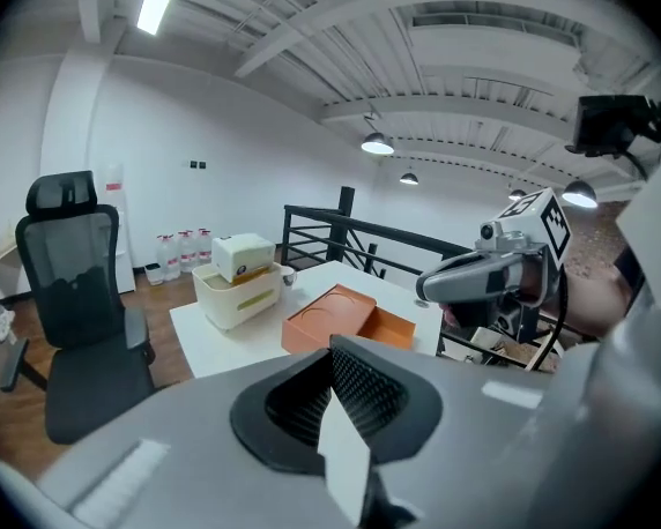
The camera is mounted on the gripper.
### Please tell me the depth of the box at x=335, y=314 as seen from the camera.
The box at x=335, y=314 is at a depth of 42.8 centimeters.

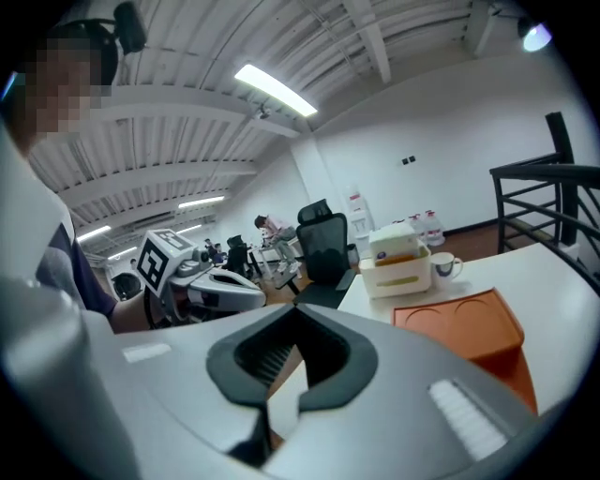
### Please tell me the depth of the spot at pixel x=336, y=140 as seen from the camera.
The spot at pixel x=336, y=140 is at a depth of 219.6 centimeters.

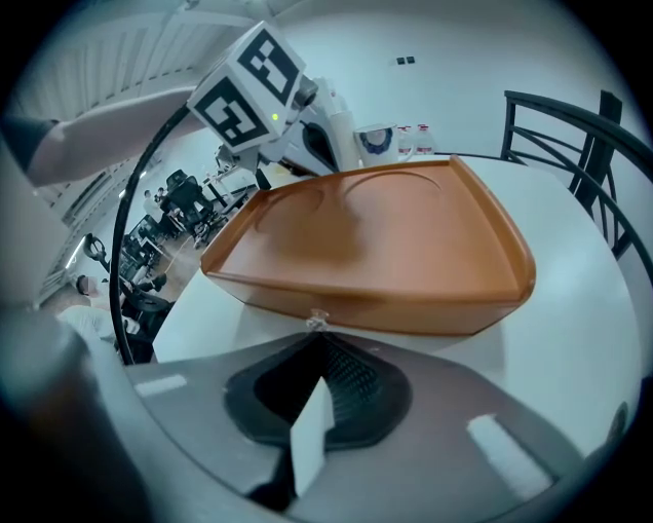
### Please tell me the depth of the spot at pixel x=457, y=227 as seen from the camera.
The spot at pixel x=457, y=227 is at a depth of 7.6 centimeters.

